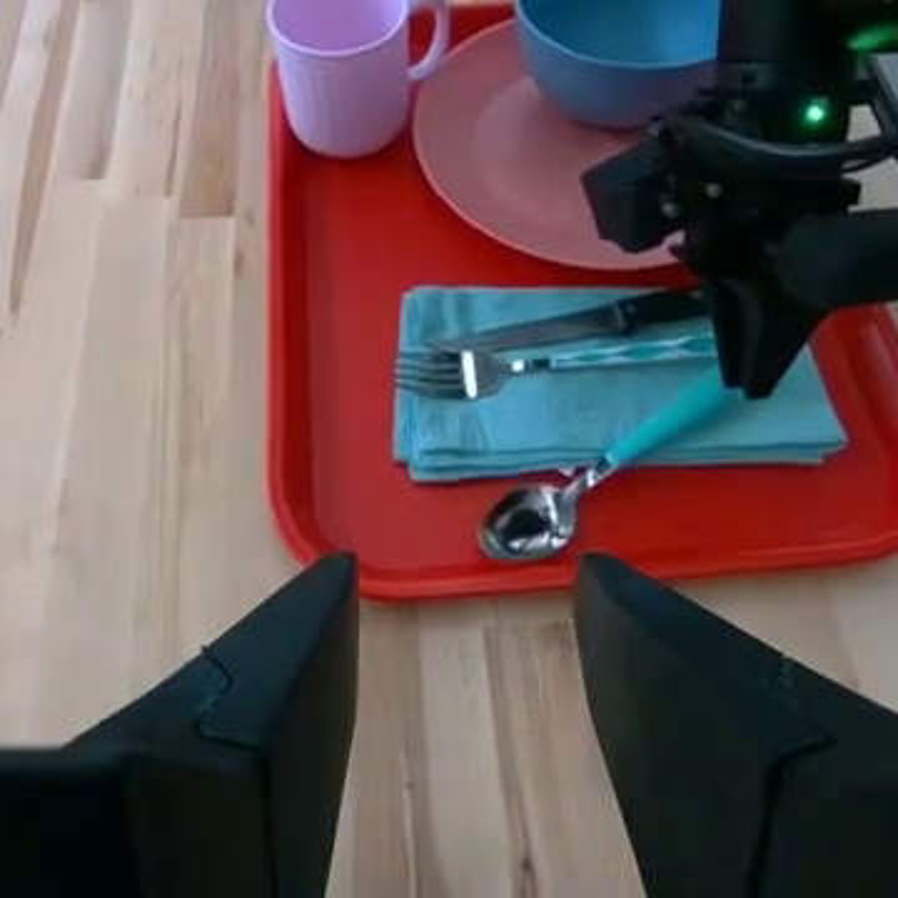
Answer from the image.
Prompt: right or left: gripper position relative to the napkin at (774,417) in the photo?
Response: Left

Prompt: Which is it in the photo: is the spoon at (532,522) to the left or to the right of the napkin at (774,417)?
Response: Left

Prompt: Where is the napkin at (774,417) relative to the fork at (550,362) in the image, left or right?
Response: Right

Prompt: When the fork at (550,362) is moved to the spoon at (532,522), is the motion up or down in the image?
Response: Down

